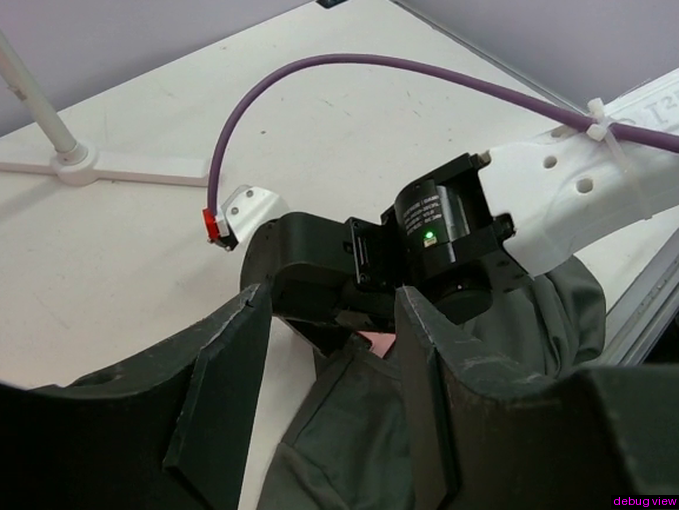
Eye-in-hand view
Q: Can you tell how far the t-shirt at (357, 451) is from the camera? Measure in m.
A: 0.425 m
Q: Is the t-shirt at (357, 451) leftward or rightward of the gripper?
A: right
